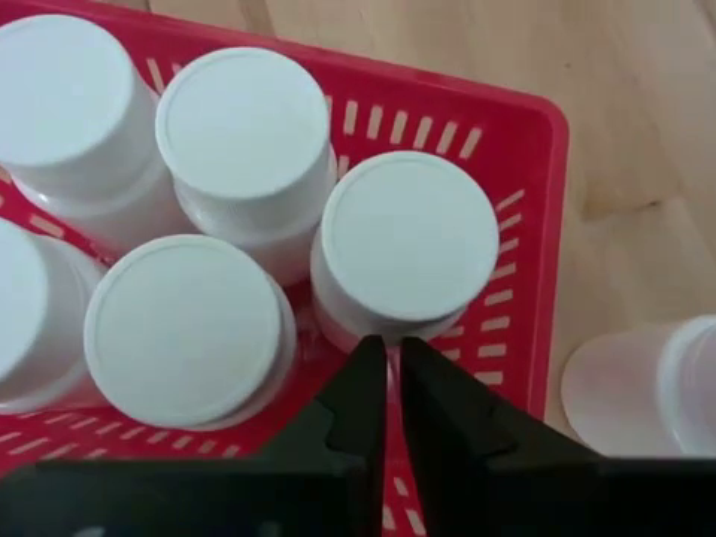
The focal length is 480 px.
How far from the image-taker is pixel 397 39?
19.3cm

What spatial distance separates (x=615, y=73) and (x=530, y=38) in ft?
0.123

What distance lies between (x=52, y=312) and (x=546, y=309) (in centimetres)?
10.2

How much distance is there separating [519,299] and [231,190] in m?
0.072

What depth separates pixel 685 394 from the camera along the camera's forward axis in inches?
4.33

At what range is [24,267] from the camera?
0.086m

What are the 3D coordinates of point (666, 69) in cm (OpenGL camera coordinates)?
(12.7, 8.2, -19.9)

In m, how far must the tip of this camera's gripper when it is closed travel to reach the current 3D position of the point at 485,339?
0.030

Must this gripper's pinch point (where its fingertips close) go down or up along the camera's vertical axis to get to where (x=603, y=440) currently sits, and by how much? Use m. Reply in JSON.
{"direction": "down", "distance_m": 0.032}

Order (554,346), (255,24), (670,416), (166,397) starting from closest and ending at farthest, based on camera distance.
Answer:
(166,397) → (670,416) → (554,346) → (255,24)

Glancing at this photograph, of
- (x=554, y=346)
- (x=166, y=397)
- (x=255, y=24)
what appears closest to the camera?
(x=166, y=397)

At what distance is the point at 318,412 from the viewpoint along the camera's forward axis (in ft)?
0.227

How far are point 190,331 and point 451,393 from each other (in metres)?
0.047

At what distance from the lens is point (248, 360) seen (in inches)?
3.36

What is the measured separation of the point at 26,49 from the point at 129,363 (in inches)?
2.72

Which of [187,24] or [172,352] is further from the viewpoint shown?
[187,24]

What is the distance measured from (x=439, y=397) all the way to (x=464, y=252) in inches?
1.22

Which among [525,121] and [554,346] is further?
[554,346]

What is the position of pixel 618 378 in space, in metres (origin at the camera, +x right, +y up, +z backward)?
(0.072, -0.030, -0.134)

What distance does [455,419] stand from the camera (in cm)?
6.8

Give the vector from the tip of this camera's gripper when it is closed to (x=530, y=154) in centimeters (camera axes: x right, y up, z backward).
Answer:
(3.7, 5.0, -1.7)

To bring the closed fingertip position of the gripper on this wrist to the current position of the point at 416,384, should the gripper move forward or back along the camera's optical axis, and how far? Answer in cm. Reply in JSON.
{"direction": "back", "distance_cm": 2.5}

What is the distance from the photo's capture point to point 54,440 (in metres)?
0.115

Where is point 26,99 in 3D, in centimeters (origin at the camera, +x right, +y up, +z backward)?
(-6.6, 3.4, -9.5)

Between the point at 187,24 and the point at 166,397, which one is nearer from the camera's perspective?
the point at 166,397

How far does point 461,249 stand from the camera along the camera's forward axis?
94mm

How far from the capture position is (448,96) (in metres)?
0.124
